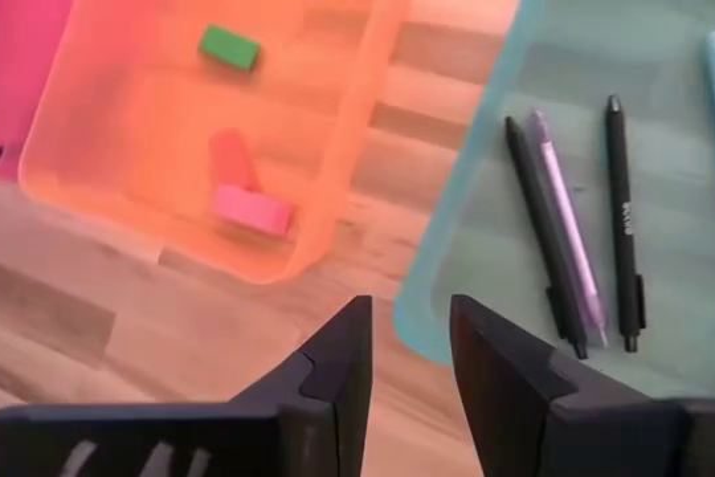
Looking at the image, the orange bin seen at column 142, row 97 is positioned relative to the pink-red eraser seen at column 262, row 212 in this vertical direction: up.
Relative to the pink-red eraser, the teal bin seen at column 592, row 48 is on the right in the image.
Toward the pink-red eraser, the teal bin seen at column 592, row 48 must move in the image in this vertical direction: down.
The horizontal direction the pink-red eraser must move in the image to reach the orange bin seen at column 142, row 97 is left.
